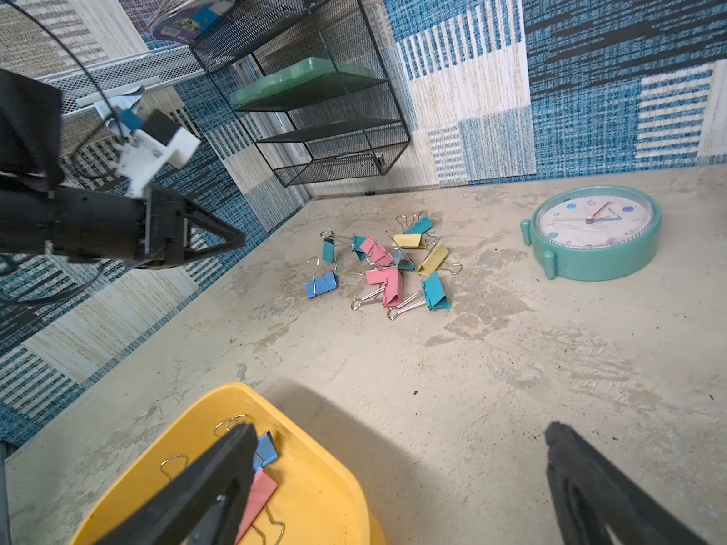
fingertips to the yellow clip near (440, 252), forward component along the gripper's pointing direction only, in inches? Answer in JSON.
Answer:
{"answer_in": 13.9}
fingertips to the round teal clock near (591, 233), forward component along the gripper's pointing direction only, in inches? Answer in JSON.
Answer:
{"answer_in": 10.1}
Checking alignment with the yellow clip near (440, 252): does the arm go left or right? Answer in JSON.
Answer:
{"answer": "right"}
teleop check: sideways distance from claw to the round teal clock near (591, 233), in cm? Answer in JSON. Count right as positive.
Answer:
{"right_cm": 20.8}
